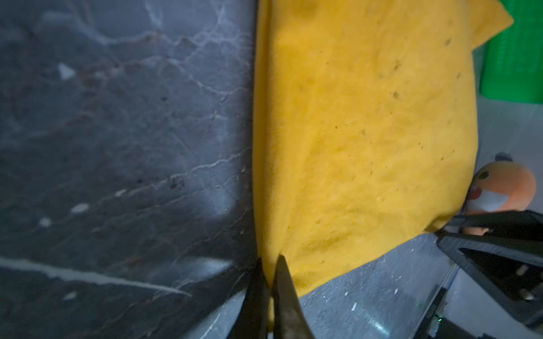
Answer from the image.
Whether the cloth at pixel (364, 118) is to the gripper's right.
Yes
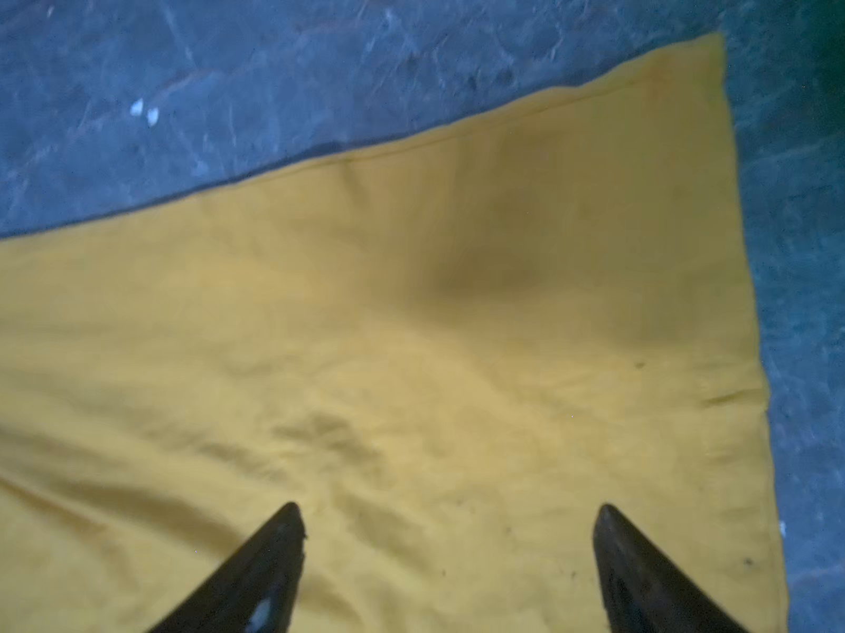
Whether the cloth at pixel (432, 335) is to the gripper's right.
No
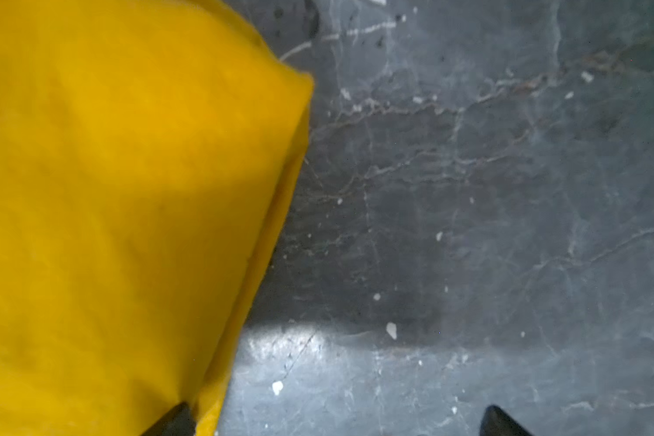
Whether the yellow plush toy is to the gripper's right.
No
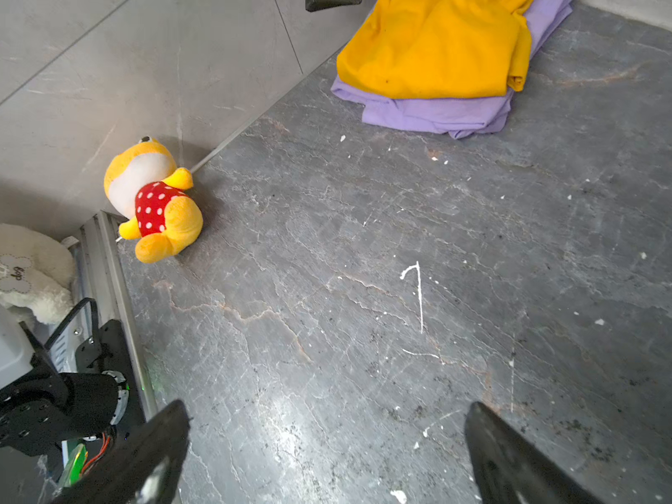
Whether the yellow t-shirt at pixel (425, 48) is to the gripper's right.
Yes
